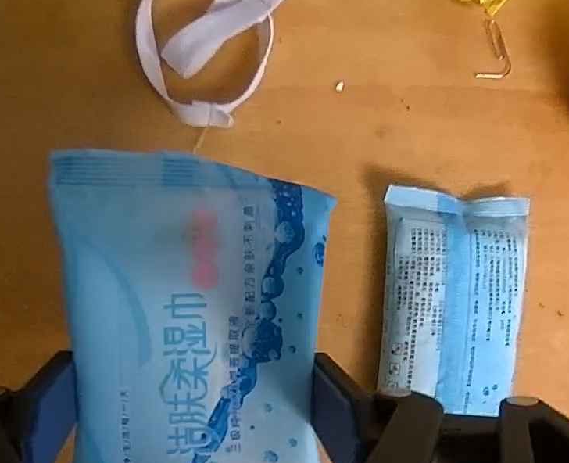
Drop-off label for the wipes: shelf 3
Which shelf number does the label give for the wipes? Shelf 3
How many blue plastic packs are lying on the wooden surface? Two
Say the depth of the small blue sachet near (x=454, y=291). Report lengths in centimeters. No need to be exact. Leave out the unit. 24
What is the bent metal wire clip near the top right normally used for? Holding papers together
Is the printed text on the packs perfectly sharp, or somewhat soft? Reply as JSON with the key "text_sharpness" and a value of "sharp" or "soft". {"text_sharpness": "soft"}
